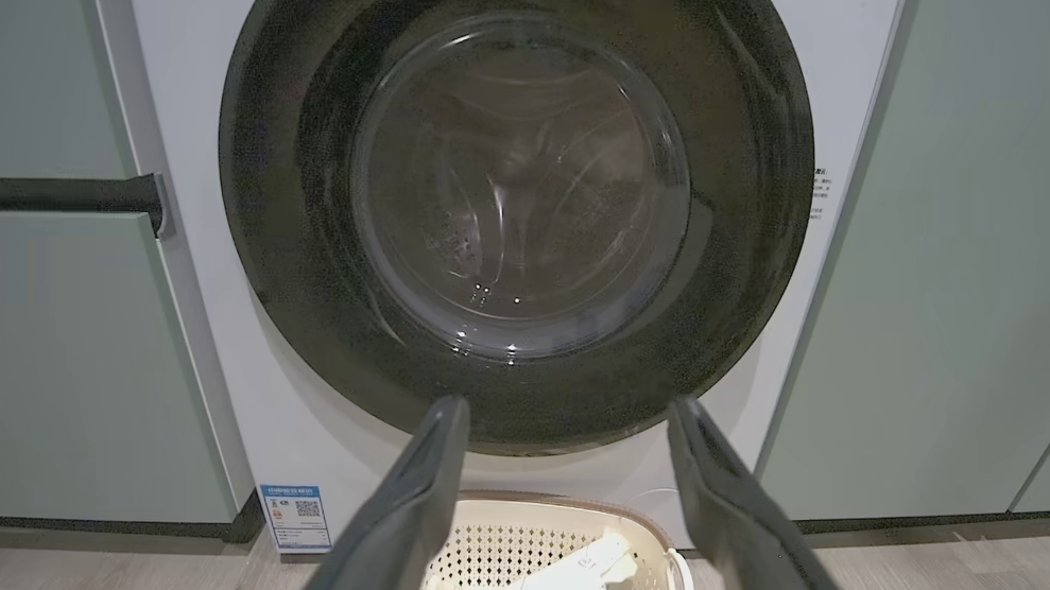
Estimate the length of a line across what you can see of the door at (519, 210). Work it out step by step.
Physical span ≈ 45.4 cm
Edge pixels: (227, 210), (808, 210)
Span in pixels = 808 − 227 = 581 px
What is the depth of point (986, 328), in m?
0.56
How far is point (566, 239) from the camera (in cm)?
49.0
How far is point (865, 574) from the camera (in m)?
0.72
